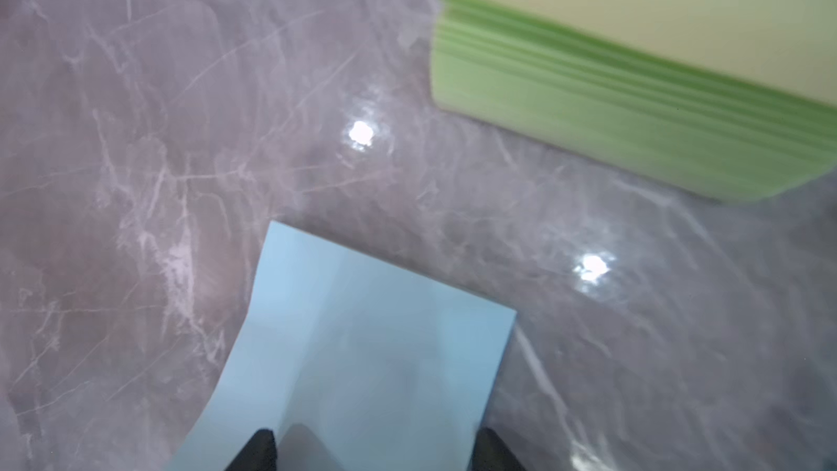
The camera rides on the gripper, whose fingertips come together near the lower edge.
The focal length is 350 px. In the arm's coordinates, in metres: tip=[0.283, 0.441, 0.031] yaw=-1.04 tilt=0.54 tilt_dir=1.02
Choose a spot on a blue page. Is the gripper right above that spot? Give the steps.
Blue page: at (361, 331)
Going straight down, the gripper lands at: (390, 423)
Error right in the picture: about -0.008 m
Error up in the picture: about 0.027 m
Picture right, in the arm's axes = (cos(yaw), sin(yaw)) = (cos(-1.04), sin(-1.04)) = (0.506, -0.862)
Picture up, in the arm's axes = (-sin(yaw), cos(yaw)) = (0.862, 0.506)
Move = error right * picture right + error up * picture up = -0.008 * (0.506, -0.862) + 0.027 * (0.862, 0.506) = (0.019, 0.021) m
New position = tip + move = (0.283, 0.441) + (0.019, 0.021) = (0.302, 0.462) m
Distance to move = sqrt(0.019^2 + 0.021^2) = 0.028 m
Lined up (within 0.02 m)? 0.028 >= 0.02, so no
